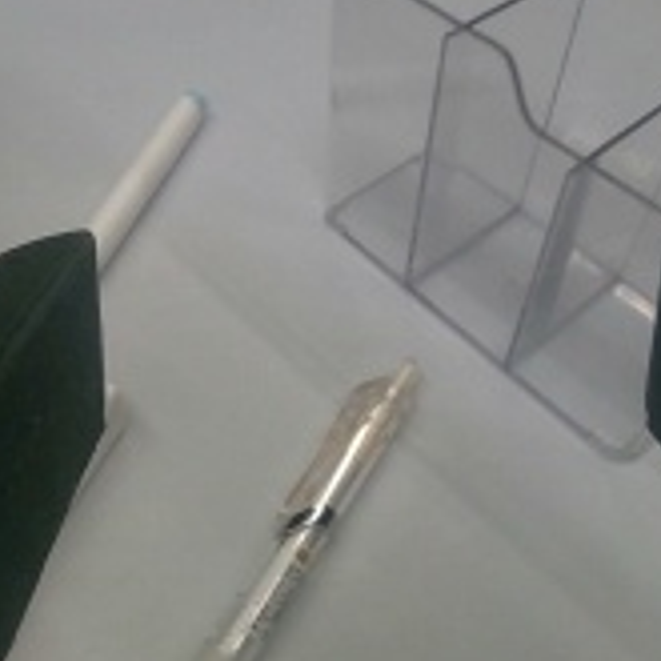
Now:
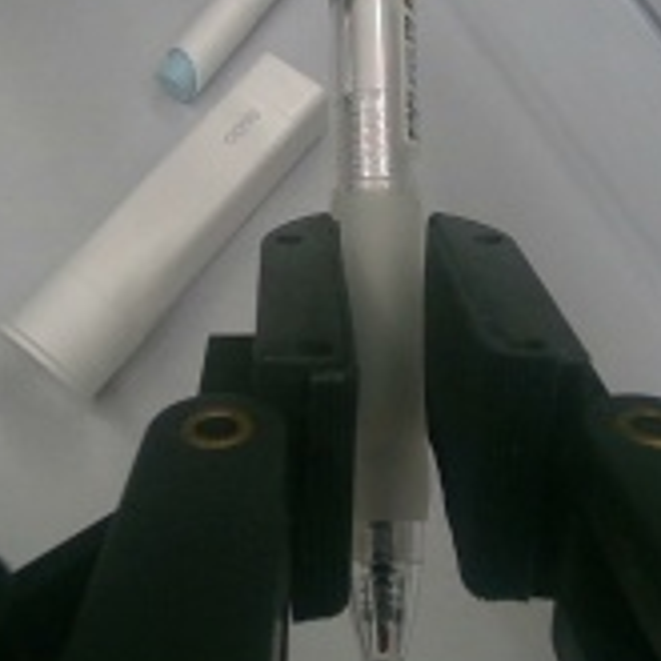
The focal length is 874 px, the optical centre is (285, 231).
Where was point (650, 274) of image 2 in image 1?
[437, 488]
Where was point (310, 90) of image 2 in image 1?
[105, 390]
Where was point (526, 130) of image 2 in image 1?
[306, 386]
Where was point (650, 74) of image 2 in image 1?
[400, 319]
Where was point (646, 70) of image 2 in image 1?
[396, 316]
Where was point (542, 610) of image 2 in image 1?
out of view
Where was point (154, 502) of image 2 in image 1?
on the gripper
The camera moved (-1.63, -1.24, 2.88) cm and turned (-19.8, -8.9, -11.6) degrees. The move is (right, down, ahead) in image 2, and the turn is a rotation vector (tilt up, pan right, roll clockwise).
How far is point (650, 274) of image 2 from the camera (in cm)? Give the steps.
In image 1: (437, 488)
Lens distortion: small
With the camera's turn undone = (437, 488) rotated by (19.8, 8.9, 11.6) degrees = (547, 222)
Shift in x = 547 − 650 = -103 px
Pixels from centre = 547 − 285 = 262 px
Depth = (focal length × move right − pixels from centre × move ahead) / shift = (874 × (-1.63) − 262 × 2.88) / (-103) = (-1424.62 − 754.56) / (-103) = -2179.18 / (-103) = 21.2 cm
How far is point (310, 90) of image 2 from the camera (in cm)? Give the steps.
In image 1: (105, 390)
Lens distortion: small
With the camera's turn undone = (105, 390) rotated by (19.8, 8.9, 11.6) degrees = (246, 61)
Shift in x = 246 − 310 = -64 px
Pixels from centre = 246 − 285 = -39 px
Depth = (focal length × move right − pixels from centre × move ahead) / shift = (874 × (-1.63) − (-39) × 2.88) / (-64) = (-1424.62 − (-112.32)) / (-64) = -1312.3 / (-64) = 20.5 cm
